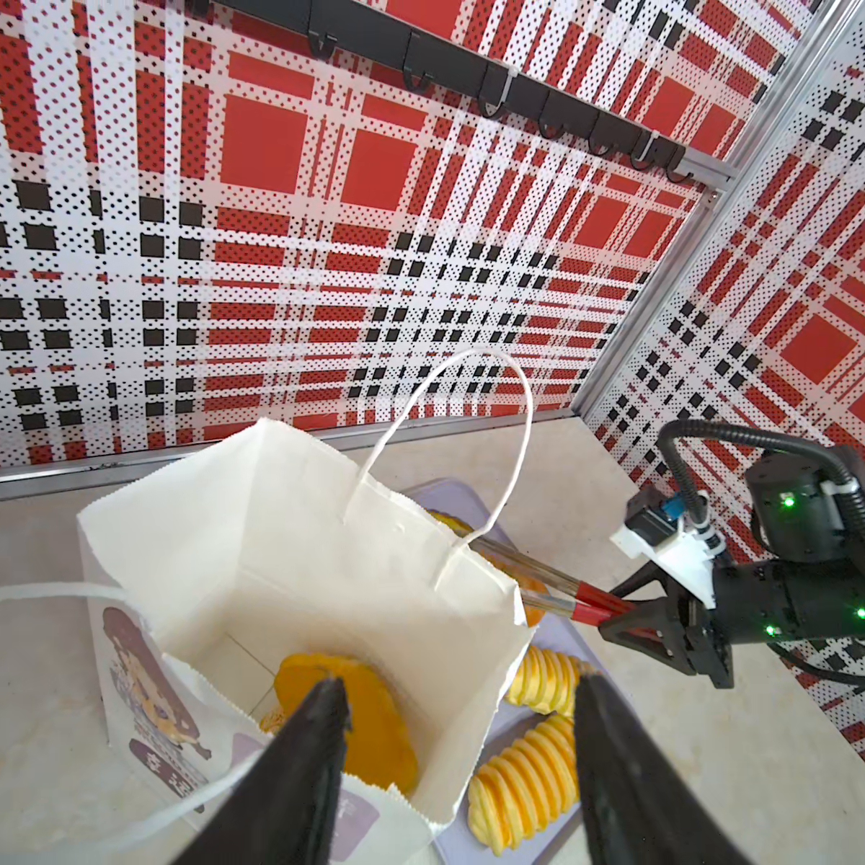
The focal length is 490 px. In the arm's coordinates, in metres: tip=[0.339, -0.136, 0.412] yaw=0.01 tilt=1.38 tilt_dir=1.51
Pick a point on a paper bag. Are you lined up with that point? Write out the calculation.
Paper bag: pixel (264, 553)
Where the gripper would land if lowered straight down: below the image
Gap right in the image ≈ -0.070 m
Gap up in the image ≈ 0.208 m
Image right, in the arm's axes = (cos(yaw), sin(yaw)) = (cos(0.01), sin(0.01)) = (1.000, 0.010)
Image up, in the arm's axes = (-sin(yaw), cos(yaw)) = (-0.010, 1.000)
Move = gap right · image right + gap up · image up = -0.070 · (1.000, 0.010) + 0.208 · (-0.010, 1.000) = (-0.072, 0.207) m
Goal = tip + move = (0.339, -0.136) + (-0.072, 0.207) = (0.267, 0.071) m
Distance to move = √((-0.072)² + 0.207²) = 0.219 m
Lined up (within 0.02 m)? 0.219 ≥ 0.02, so no
